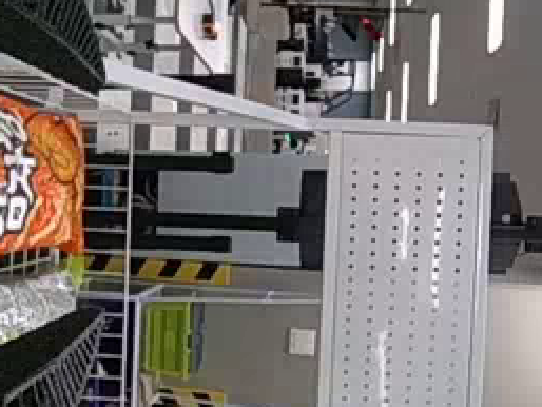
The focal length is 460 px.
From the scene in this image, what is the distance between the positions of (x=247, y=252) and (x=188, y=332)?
502 millimetres

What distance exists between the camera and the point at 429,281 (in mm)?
547

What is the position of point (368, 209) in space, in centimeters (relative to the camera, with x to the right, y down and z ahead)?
(11.6, 0.8, 54.1)

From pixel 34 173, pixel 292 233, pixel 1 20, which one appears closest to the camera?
pixel 1 20

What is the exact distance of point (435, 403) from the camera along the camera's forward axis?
552 millimetres

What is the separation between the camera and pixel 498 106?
3.866 m

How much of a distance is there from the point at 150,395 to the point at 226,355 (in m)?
0.417

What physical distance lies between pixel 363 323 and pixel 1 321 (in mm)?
385

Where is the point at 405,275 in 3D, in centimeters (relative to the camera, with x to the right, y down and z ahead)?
(16.3, 8.6, 54.7)

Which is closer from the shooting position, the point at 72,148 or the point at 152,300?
the point at 72,148

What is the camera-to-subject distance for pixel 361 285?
0.548 m

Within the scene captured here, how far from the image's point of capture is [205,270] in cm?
228.8

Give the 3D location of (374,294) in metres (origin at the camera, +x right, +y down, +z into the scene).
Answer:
(0.125, 0.109, 0.548)

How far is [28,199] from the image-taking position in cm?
44.6

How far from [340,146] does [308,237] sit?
974 millimetres

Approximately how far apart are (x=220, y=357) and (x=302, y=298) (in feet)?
1.985

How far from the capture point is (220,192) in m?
2.331

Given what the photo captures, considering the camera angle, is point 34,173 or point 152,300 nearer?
point 34,173

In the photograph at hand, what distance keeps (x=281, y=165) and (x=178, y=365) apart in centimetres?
105.0

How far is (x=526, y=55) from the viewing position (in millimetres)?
3387

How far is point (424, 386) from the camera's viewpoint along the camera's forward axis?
21.74 inches

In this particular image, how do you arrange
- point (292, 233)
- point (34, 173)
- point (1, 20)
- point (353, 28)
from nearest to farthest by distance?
1. point (1, 20)
2. point (34, 173)
3. point (292, 233)
4. point (353, 28)

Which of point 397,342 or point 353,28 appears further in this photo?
point 353,28
